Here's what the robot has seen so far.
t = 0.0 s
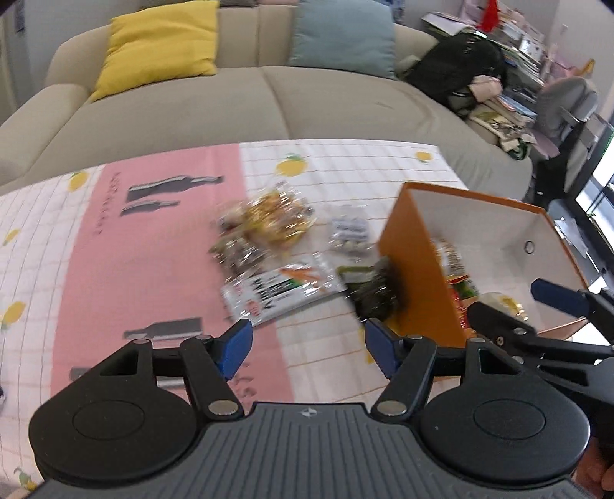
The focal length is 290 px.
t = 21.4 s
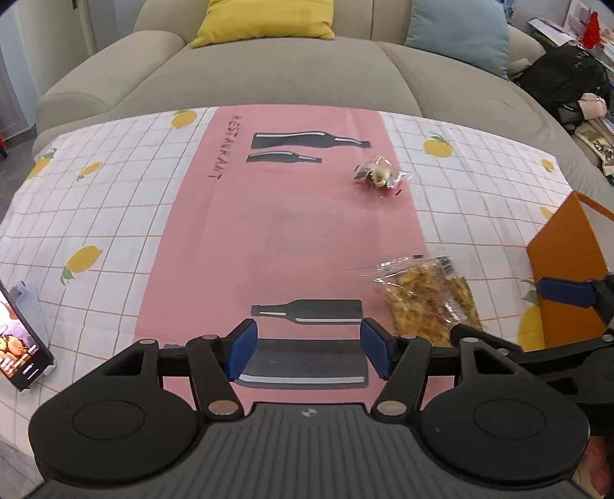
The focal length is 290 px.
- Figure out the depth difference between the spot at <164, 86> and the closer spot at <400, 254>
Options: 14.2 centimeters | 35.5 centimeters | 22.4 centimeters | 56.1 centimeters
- 22.4 centimeters
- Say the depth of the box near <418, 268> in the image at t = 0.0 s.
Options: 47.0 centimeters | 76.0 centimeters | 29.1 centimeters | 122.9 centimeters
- 29.1 centimeters
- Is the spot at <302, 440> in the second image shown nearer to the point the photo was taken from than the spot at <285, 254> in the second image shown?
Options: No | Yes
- Yes
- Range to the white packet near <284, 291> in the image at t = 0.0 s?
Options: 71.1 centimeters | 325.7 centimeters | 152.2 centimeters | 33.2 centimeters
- 33.2 centimeters
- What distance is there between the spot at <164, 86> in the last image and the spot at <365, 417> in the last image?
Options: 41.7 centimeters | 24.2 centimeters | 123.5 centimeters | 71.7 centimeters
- 71.7 centimeters
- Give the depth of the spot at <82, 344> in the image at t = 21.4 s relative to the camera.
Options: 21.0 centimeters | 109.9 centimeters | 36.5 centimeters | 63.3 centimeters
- 21.0 centimeters
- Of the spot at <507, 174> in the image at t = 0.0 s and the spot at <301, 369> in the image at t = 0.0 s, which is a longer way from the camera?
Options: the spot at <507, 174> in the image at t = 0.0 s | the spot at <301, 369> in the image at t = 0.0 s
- the spot at <507, 174> in the image at t = 0.0 s
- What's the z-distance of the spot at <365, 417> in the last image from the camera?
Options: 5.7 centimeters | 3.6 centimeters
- 5.7 centimeters
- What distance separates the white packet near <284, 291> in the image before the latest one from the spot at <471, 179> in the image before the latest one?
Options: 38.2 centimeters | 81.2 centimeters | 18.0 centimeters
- 81.2 centimeters
